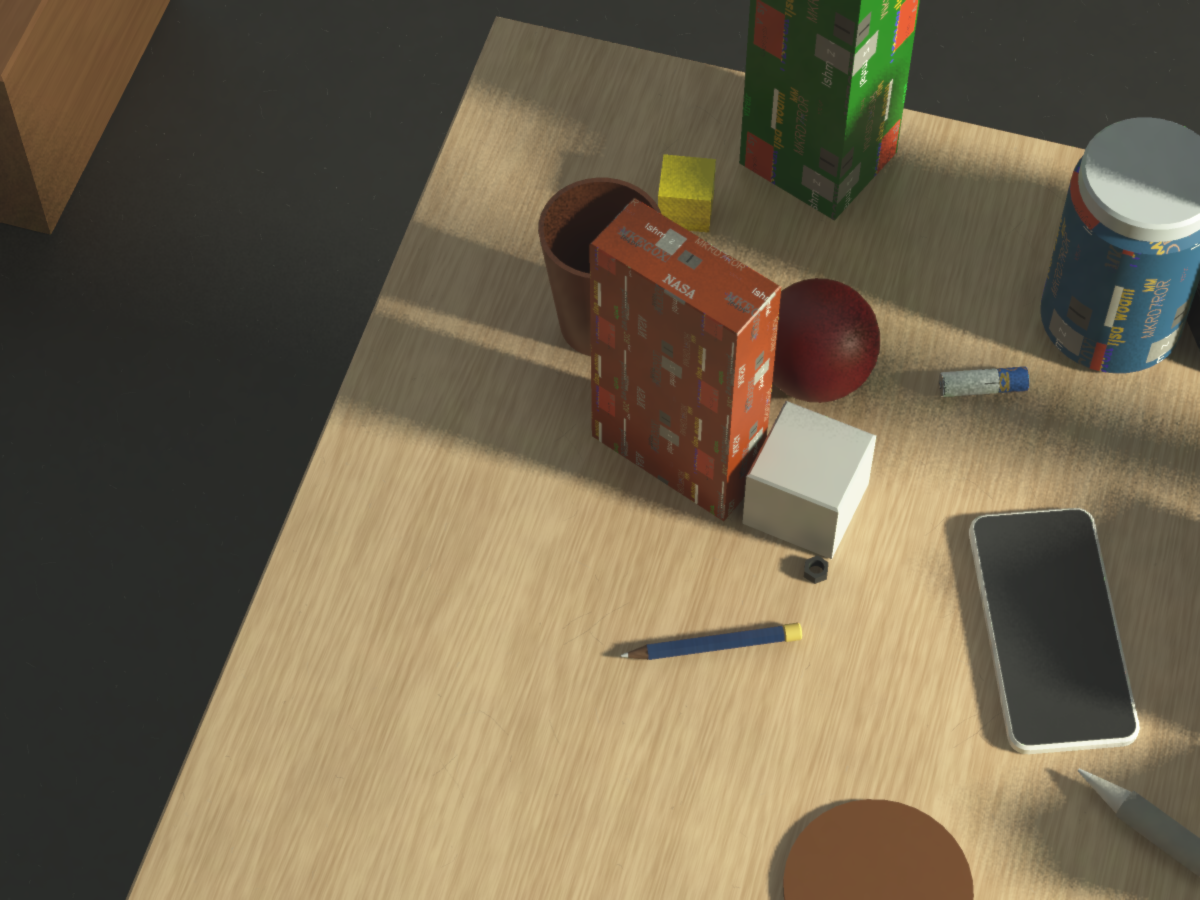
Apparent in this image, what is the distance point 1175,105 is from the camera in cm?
276.3

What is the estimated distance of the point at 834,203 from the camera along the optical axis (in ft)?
5.07

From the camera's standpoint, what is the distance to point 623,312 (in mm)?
1350

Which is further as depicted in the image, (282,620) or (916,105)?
(916,105)

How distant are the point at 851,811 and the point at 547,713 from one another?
17.0 cm

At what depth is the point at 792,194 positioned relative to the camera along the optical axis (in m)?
1.57

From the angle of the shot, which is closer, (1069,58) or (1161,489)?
(1161,489)

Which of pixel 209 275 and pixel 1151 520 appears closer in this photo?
pixel 1151 520

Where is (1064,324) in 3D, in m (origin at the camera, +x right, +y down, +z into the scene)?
(0.266, -0.072, 1.482)

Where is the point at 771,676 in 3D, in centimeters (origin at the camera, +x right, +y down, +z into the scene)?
(9.3, 12.2, 139.9)

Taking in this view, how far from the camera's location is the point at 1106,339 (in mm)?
1468

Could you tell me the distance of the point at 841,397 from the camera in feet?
4.82

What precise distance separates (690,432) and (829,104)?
0.22 m

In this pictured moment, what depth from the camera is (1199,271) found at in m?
1.44

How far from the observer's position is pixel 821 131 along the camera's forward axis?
1502 mm

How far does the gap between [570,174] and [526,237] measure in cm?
5.4

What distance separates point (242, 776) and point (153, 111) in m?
1.52
